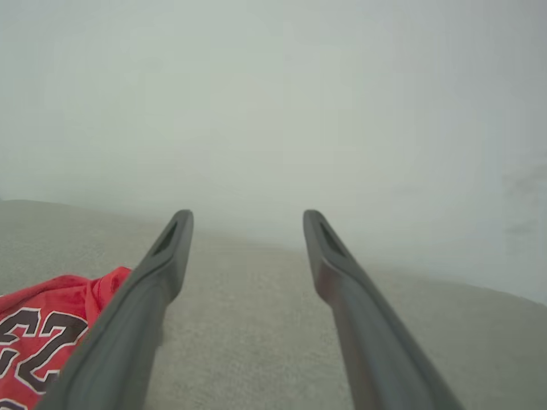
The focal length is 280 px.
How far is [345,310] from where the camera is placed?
0.246 ft

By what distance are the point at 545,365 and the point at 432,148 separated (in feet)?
1.15

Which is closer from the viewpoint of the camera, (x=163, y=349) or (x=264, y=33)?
(x=163, y=349)

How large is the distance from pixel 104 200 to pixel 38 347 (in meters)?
0.60

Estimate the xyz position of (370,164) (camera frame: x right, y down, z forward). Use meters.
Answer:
(0.186, -0.079, 0.558)

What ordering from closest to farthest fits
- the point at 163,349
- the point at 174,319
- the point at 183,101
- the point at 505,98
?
the point at 163,349, the point at 174,319, the point at 505,98, the point at 183,101

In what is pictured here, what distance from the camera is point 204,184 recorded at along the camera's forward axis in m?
0.66

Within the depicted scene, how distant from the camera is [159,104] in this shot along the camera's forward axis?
59.9 centimetres

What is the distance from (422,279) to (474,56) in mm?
363

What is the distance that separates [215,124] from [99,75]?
0.31 metres

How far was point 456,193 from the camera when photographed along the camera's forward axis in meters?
0.55

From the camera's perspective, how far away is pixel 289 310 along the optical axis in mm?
336

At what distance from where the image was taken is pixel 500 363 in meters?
0.30

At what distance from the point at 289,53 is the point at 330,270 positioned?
51.7 centimetres

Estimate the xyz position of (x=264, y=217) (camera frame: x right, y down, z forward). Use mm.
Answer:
(-22, 28, 655)

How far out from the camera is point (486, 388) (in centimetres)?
27.6

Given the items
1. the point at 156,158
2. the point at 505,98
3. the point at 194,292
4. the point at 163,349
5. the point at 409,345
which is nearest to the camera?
the point at 409,345

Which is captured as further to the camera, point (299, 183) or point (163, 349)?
point (299, 183)

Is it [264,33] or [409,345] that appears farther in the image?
[264,33]

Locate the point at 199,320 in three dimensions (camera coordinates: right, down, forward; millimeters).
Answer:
(-84, 131, 309)

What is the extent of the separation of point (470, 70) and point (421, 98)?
79 millimetres

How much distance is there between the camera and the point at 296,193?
0.61 metres

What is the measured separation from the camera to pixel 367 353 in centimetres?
6.4
